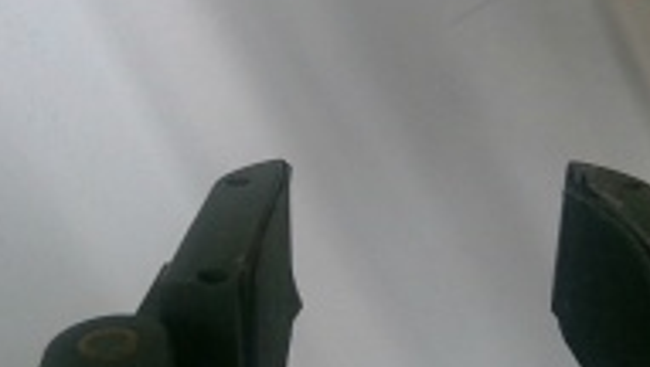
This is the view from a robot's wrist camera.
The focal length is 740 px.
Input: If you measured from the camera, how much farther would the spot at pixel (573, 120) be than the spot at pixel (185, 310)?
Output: Approx. 7.4 inches
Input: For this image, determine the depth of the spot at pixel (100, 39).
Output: Approx. 10.0 inches
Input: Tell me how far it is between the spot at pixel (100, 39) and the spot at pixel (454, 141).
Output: Approx. 5.0 inches
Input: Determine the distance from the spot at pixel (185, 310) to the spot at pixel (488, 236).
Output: Approx. 8.0 inches
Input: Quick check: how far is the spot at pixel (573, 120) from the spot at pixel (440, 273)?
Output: Approx. 2.9 inches
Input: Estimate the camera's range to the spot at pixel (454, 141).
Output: Approx. 10.3 inches
